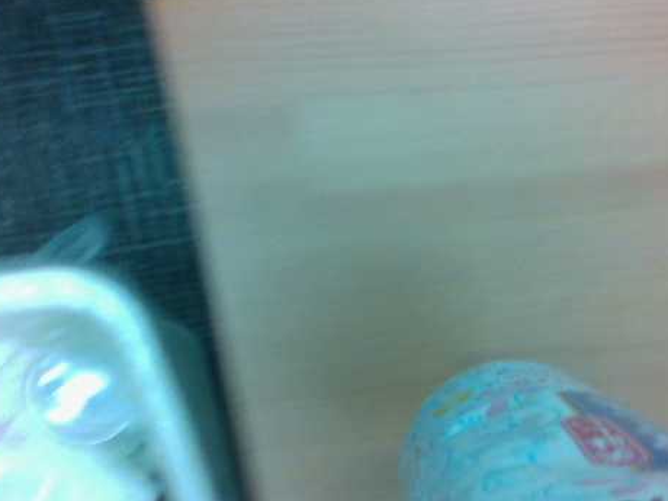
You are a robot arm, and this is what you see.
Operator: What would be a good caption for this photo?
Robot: A blurry close-up of a light wooden surface with objects at its lower edges.
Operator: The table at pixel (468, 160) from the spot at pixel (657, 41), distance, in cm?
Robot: 7.0 cm
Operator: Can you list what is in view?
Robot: A light wooden surface, a dark woven-looking area, a pale rounded-rim container holding something shiny, and a light blue patterned object with a red label.
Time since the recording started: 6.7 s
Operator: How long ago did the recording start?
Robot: 6.7 s
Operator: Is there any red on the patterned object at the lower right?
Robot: Yes, it has a red patch with pale markings.
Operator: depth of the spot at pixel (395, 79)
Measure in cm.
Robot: 26.6 cm
